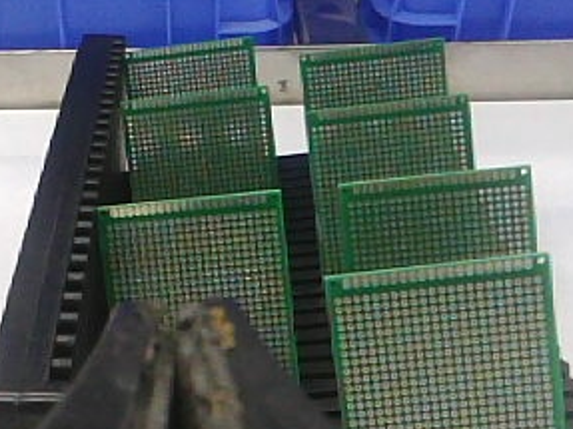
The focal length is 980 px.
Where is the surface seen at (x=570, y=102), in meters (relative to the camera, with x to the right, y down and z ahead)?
(0.169, -0.068, 0.611)

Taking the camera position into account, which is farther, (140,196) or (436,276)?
(140,196)

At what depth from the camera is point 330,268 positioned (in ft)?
1.217

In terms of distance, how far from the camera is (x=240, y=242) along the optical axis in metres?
0.317

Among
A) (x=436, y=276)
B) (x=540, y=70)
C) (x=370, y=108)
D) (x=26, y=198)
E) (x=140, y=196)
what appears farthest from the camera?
(x=540, y=70)

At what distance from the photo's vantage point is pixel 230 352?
0.103 metres

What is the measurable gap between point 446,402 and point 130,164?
0.167 meters

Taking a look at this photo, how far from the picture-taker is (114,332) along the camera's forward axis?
0.110 meters

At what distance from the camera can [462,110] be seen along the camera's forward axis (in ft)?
1.209

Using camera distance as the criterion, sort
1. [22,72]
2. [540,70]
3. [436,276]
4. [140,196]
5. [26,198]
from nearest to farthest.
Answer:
[436,276], [140,196], [26,198], [22,72], [540,70]

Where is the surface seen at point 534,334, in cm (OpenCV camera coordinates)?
(6.6, 3.2, 27.9)

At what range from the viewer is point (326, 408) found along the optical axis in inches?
12.95

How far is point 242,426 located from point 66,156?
265mm

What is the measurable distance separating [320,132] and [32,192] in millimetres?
196

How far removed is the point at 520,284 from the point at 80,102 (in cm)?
18.5

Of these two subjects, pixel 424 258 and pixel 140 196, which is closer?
pixel 424 258

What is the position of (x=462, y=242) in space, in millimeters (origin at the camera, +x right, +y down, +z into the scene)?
(55, 8, 321)

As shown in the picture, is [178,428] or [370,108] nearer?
[178,428]

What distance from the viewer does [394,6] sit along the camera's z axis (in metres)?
0.592

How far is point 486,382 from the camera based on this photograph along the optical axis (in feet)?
0.924

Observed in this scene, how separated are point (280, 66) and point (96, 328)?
327 millimetres

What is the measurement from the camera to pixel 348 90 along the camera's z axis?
415mm

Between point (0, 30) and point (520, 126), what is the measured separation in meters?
0.310
